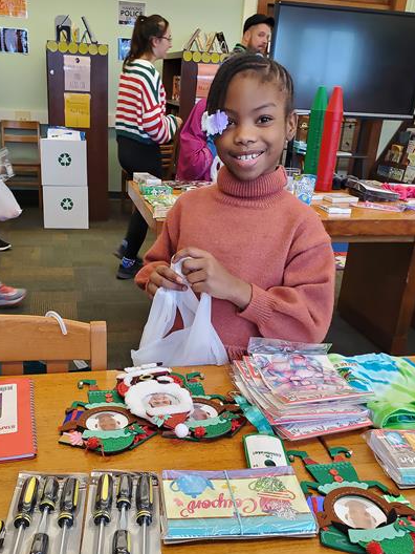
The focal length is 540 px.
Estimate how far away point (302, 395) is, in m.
0.908
